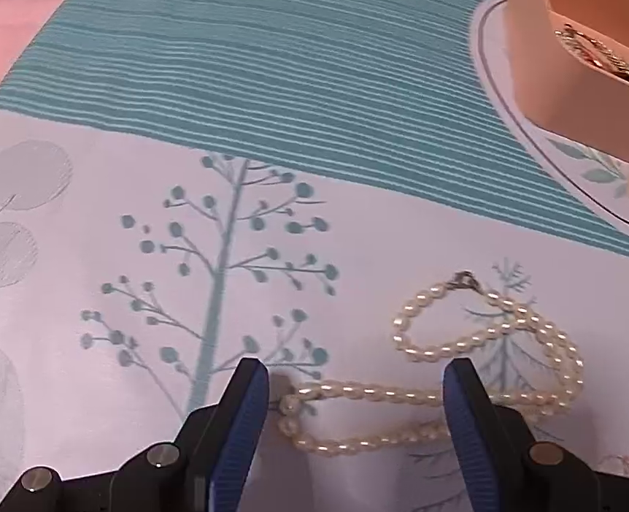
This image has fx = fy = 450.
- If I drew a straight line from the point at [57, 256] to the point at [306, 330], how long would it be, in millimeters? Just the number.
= 93
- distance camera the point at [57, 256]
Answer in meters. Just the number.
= 0.143
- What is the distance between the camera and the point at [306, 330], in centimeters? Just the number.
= 14.3
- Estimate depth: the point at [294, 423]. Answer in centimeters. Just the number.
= 13.2
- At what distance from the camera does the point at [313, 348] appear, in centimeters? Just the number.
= 14.2
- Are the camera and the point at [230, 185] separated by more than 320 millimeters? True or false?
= false
